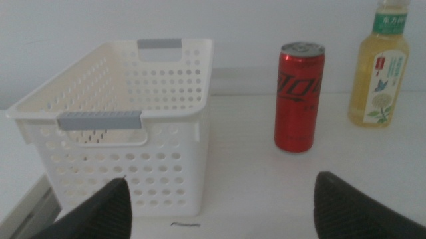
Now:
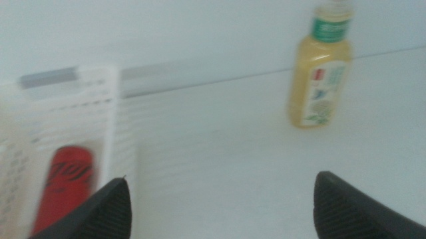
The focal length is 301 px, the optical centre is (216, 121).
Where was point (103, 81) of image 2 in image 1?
[199, 51]
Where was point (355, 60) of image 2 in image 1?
[411, 95]
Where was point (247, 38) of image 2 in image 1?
hidden
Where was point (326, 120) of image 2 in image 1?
[386, 119]
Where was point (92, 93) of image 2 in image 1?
[186, 63]
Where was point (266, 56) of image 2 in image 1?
[327, 79]
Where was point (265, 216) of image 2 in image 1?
hidden
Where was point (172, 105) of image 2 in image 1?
[240, 101]
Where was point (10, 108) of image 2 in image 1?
[121, 64]
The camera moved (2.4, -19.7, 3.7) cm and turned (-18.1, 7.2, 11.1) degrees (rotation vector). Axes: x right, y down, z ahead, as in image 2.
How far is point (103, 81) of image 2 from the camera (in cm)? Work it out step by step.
In image 1: (199, 51)
Lens distortion: small
With the camera's turn undone = (199, 51) rotated by (18.1, -7.2, -11.1) degrees = (130, -54)
Shift in y = -54 - 81 = -135 px
Pixels from centre = -54 - 121 = -175 px
Depth = (focal length × move down - pixels from centre × move ahead) / shift = (301 × (-19.7) - (-175) × 3.7) / (-135) = (-5929.7 - (-647.5)) / (-135) = -5282.2 / (-135) = 39.1 cm
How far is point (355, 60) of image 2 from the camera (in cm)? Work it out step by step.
In image 1: (411, 95)
Lens distortion: small
With the camera's turn undone = (411, 95) rotated by (18.1, -7.2, -11.1) degrees = (359, -37)
Shift in y = -37 - 60 = -97 px
Pixels from centre = -37 - 121 = -158 px
Depth = (focal length × move down - pixels from centre × move ahead) / shift = (301 × (-19.7) - (-158) × 3.7) / (-97) = (-5929.7 - (-584.6)) / (-97) = -5345.1 / (-97) = 55.1 cm
